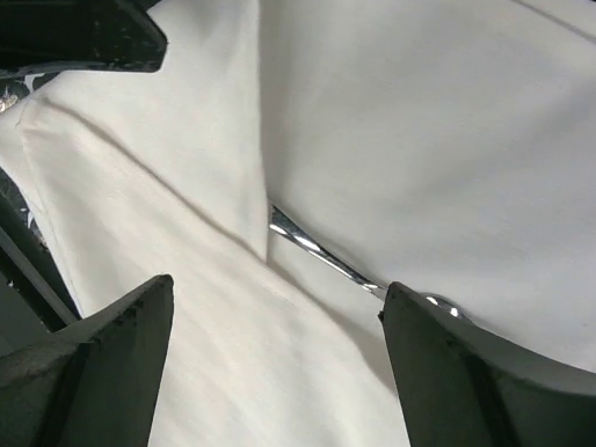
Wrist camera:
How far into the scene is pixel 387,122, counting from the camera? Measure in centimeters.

That's 18.8 cm.

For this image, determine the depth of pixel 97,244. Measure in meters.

I'd say 0.252 m.

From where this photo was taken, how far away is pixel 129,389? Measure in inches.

Its depth is about 4.2 in.

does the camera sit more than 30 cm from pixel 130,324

No.

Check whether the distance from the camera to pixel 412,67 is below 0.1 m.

No.

